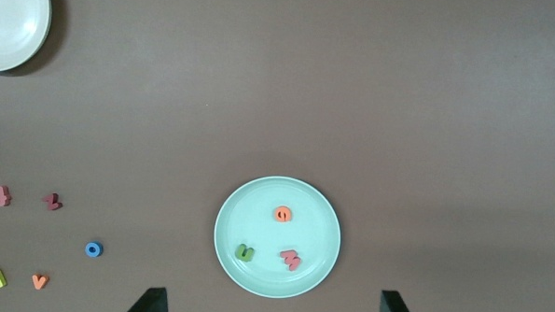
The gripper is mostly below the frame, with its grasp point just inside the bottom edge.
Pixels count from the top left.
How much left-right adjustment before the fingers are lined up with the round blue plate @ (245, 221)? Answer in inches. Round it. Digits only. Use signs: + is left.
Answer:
3
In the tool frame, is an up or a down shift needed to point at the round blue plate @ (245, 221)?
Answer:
down
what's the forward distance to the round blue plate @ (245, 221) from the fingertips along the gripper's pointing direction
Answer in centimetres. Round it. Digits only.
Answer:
41
